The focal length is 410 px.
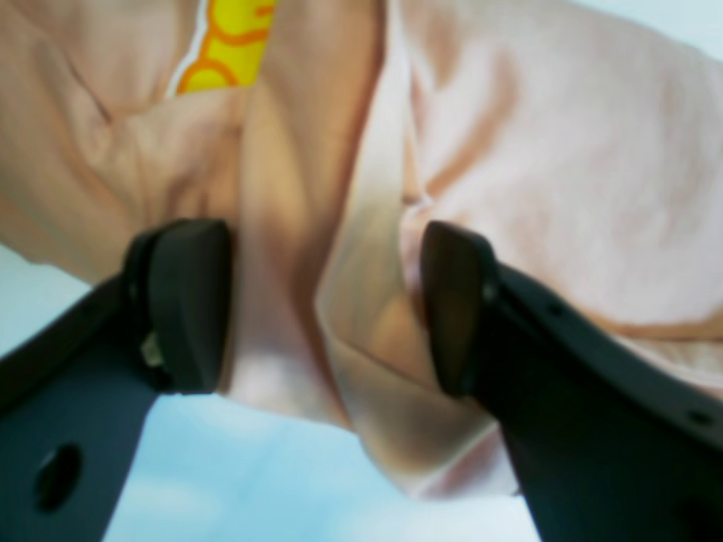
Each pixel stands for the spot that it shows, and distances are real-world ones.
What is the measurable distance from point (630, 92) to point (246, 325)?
0.473 ft

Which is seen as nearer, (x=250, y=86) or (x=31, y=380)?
(x=31, y=380)

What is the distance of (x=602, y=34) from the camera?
155 mm

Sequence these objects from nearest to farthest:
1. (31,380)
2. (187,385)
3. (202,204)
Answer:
(31,380) → (187,385) → (202,204)

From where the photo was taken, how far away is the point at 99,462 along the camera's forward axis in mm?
70

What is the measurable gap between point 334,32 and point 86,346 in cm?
10.9

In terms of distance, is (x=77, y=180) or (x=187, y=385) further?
(x=77, y=180)

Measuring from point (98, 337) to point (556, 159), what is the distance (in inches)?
5.32

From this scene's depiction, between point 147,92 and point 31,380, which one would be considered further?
point 147,92

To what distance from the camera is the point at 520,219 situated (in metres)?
0.135

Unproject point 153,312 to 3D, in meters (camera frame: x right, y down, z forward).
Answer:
(-0.040, 0.008, 0.075)

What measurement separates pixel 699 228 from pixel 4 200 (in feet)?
0.764

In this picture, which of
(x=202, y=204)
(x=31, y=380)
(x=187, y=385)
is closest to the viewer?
(x=31, y=380)

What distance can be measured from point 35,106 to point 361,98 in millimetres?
102

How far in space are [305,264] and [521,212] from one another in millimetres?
71

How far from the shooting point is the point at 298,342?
0.114 meters

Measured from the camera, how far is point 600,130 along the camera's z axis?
5.49 inches

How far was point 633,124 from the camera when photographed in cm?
14.2

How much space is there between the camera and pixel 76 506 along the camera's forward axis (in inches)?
2.55

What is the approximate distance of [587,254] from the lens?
14.0cm

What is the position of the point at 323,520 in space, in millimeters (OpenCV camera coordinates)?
(-15, 99, 162)

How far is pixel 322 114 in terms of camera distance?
0.122 meters

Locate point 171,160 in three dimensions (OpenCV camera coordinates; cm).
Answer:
(-5.8, -3.3, 12.0)
